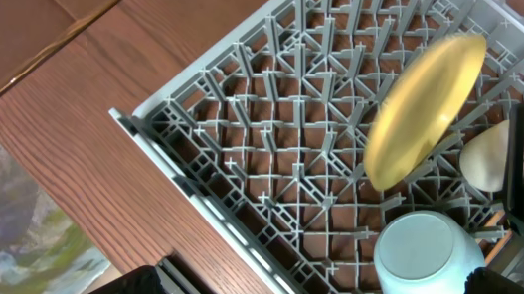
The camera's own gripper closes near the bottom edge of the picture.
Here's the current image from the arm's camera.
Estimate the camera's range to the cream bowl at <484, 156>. Around 366 mm.
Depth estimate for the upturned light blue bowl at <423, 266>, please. Around 325 mm.
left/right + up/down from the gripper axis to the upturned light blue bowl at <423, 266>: 113 mm right, then 156 mm down.
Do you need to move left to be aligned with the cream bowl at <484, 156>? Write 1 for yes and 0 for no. 0
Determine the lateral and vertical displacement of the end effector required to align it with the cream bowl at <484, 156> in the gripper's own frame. 198 mm right, then 72 mm down.
